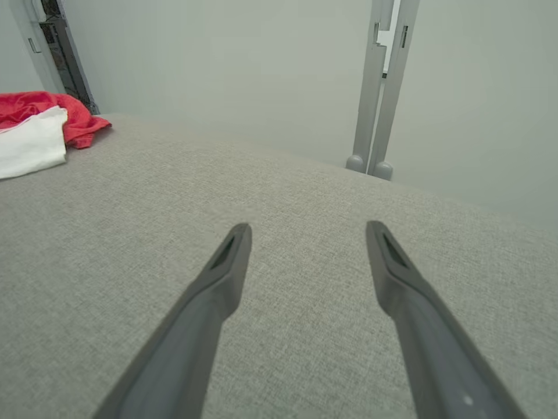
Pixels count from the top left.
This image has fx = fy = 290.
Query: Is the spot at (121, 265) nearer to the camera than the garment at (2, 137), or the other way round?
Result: the spot at (121, 265)
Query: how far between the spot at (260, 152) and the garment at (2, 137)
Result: 30.7 centimeters
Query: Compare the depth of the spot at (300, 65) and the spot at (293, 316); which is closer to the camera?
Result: the spot at (293, 316)
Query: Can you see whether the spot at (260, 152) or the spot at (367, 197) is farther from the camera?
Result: the spot at (260, 152)
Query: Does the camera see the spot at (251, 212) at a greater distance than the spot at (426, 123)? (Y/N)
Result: N
